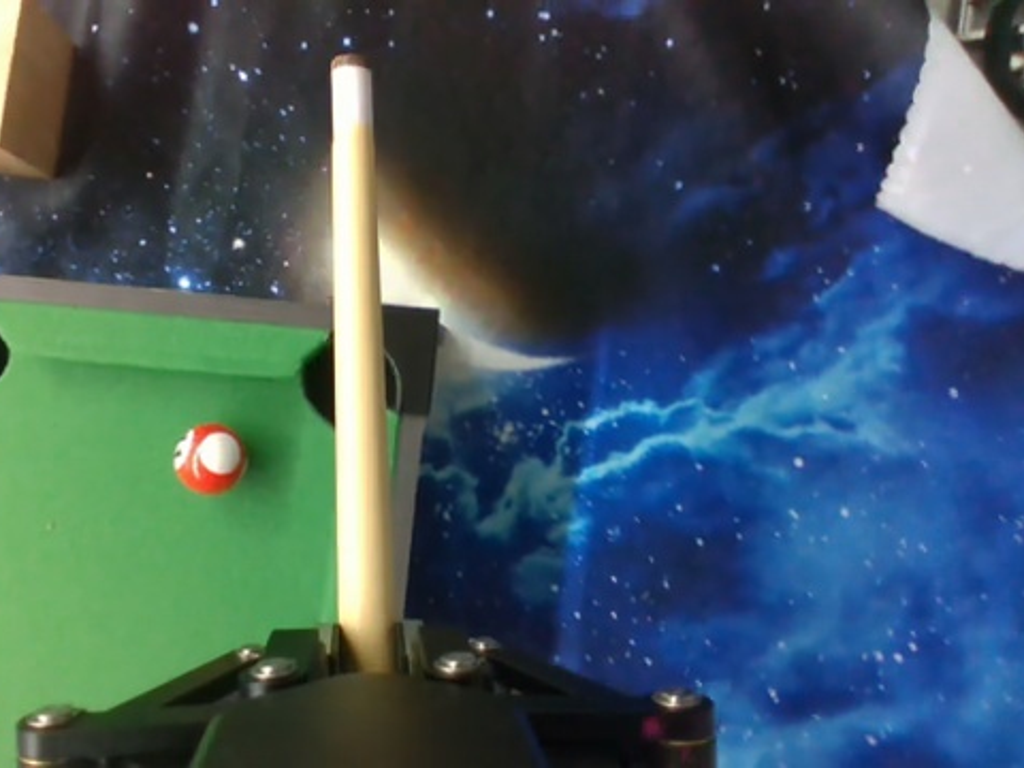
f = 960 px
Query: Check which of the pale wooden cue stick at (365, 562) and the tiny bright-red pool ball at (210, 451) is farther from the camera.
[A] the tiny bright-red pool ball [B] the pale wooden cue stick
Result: A
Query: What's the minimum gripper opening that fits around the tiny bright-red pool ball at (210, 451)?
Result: 2.4 cm
